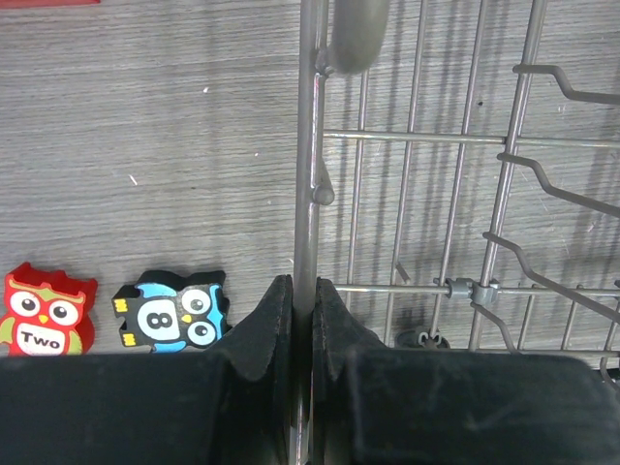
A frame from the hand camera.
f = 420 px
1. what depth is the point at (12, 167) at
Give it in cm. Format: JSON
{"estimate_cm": 24.5}
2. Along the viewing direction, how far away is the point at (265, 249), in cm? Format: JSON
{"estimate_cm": 27.2}
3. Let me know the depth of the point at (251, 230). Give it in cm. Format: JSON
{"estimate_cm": 26.7}
